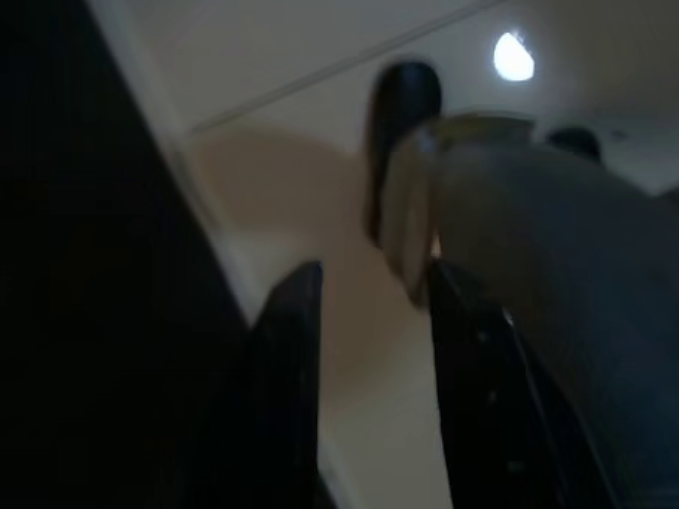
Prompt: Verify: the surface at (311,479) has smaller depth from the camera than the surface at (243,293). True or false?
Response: True.

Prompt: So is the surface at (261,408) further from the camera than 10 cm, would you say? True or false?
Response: False.

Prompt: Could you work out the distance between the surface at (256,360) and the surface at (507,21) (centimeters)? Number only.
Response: 60

